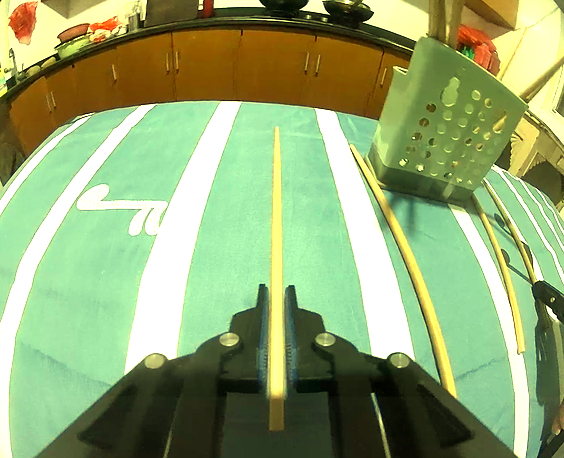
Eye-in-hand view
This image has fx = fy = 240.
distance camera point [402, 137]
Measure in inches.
6.8
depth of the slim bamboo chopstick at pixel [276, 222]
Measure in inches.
6.5
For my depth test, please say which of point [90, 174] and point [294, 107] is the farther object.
point [294, 107]
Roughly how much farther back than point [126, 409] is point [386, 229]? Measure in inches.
5.4
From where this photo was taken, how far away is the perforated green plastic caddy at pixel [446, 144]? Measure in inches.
6.6
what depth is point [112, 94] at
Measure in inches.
42.6
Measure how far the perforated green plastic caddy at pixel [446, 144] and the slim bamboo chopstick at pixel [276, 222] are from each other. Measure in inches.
6.5
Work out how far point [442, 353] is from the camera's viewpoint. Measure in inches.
4.3
